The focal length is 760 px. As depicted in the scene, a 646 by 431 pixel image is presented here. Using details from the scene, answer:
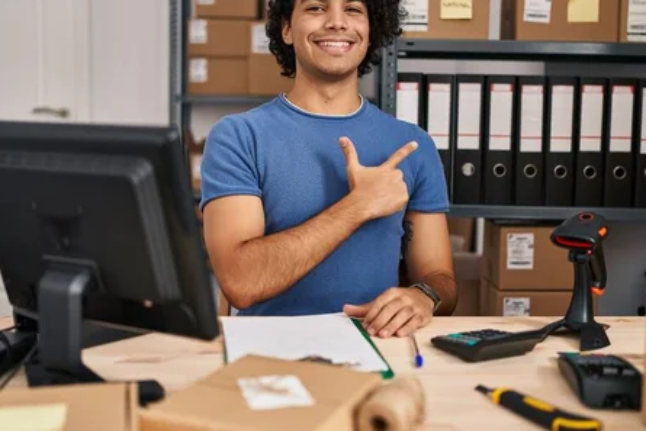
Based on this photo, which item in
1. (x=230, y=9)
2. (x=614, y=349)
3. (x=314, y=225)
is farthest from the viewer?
(x=230, y=9)

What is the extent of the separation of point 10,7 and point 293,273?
2.42 meters

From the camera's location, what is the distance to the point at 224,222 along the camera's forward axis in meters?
1.52

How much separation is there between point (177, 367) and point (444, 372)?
36 centimetres

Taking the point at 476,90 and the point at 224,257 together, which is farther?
the point at 476,90

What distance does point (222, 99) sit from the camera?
9.80 ft

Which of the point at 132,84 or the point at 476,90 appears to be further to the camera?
the point at 132,84

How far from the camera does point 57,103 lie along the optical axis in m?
3.33

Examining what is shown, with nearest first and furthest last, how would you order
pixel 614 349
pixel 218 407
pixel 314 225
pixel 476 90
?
pixel 218 407 → pixel 614 349 → pixel 314 225 → pixel 476 90

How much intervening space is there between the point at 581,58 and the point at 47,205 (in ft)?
6.10

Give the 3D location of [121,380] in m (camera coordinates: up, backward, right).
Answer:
(-0.21, -0.99, -0.26)

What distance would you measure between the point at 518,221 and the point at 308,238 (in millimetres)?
953

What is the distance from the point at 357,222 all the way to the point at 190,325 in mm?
647

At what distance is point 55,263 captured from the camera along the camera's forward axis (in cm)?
93

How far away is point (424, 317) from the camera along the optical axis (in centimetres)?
126

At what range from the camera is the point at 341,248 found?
1591mm

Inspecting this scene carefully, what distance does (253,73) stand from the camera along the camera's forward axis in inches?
116

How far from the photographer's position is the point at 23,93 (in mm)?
3317

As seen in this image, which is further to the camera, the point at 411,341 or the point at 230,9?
the point at 230,9

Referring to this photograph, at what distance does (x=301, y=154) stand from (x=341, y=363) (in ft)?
2.27

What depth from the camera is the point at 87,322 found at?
1005mm

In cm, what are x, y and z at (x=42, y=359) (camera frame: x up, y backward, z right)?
(-17, -93, -33)

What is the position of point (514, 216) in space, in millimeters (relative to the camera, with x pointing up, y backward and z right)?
(-4, -2152, 542)
